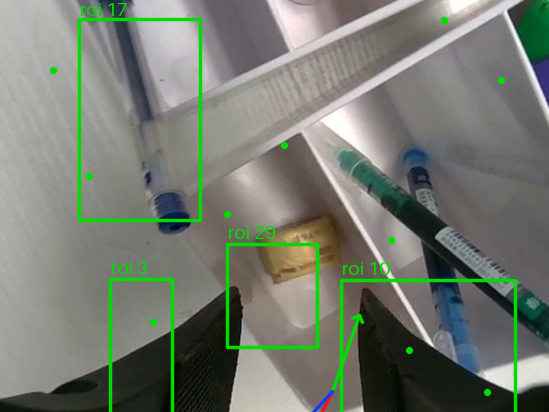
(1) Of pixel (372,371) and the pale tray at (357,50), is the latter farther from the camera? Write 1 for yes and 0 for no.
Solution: 1
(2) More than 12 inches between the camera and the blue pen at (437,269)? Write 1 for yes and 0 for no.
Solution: 0
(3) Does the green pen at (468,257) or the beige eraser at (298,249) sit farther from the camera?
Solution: beige eraser
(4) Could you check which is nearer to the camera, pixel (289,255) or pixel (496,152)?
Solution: pixel (496,152)
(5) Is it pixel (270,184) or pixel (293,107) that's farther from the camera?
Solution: pixel (270,184)
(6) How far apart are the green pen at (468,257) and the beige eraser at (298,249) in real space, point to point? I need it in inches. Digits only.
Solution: 3.3
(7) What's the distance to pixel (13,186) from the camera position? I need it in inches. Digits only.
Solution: 8.6
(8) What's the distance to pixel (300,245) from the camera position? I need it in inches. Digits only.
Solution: 8.4
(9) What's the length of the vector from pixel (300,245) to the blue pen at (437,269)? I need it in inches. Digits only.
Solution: 2.6
